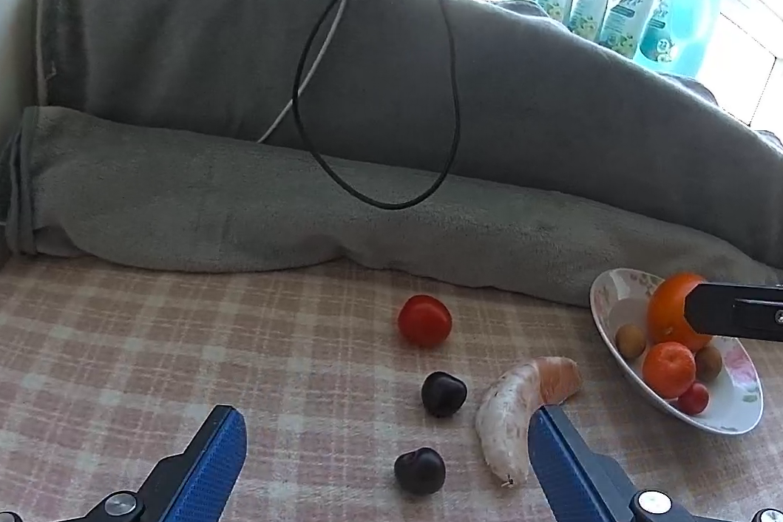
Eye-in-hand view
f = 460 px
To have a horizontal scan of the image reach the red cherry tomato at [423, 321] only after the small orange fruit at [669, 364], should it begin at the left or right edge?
Right
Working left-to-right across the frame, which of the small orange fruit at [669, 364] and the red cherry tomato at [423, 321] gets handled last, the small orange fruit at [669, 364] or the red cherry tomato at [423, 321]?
The small orange fruit
